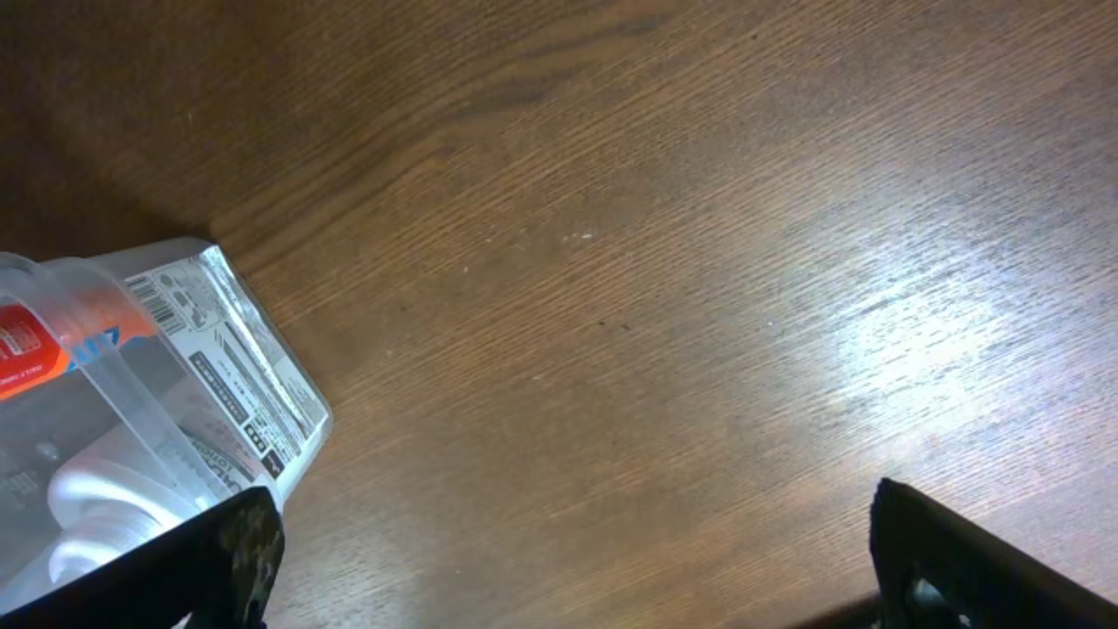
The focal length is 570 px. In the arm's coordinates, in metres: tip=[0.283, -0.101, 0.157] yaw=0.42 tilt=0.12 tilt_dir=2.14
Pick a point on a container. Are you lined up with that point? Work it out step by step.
Container: at (168, 416)
Going straight down, the gripper lands at: (563, 277)
Offset right in the picture: about -0.126 m
Offset up in the picture: about -0.025 m
Picture right, in the arm's axes = (cos(yaw), sin(yaw)) = (cos(0.42), sin(0.42)) = (0.913, 0.408)
Picture up, in the arm's axes = (-sin(yaw), cos(yaw)) = (-0.408, 0.913)
Move = offset right * picture right + offset up * picture up = -0.126 * (0.913, 0.408) + (-0.025) * (-0.408, 0.913) = (-0.105, -0.074) m
Target = tip + move = (0.283, -0.101) + (-0.105, -0.074) = (0.178, -0.175) m
Distance to move = sqrt((-0.105)^2 + (-0.074)^2) = 0.128 m
Lined up (within 0.02 m)? 0.128 >= 0.02, so no
